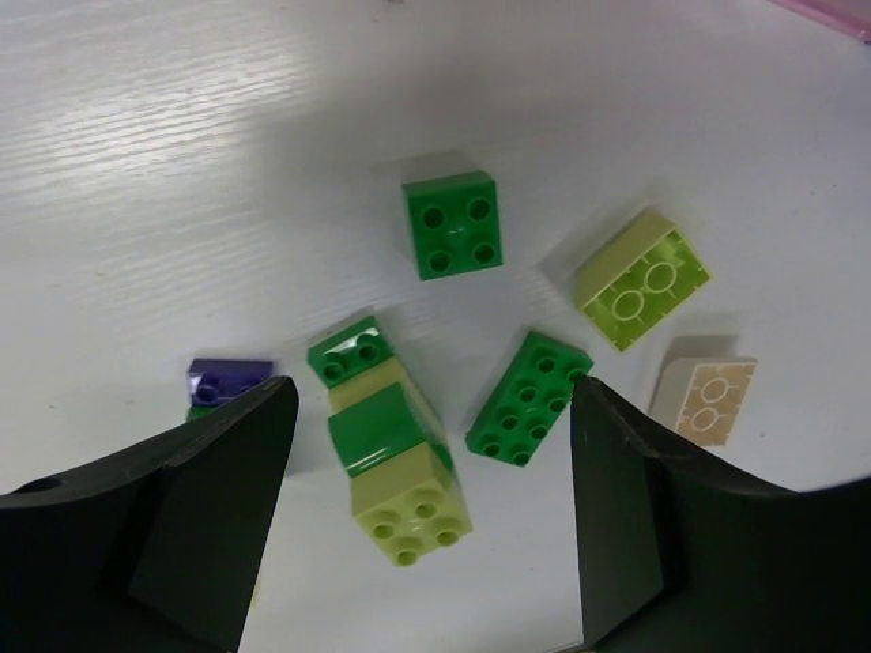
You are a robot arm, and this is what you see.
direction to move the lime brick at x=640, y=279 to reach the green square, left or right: left
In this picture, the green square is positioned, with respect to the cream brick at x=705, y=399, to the left.
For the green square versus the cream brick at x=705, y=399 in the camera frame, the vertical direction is up.
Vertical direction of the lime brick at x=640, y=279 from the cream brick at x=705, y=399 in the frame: up
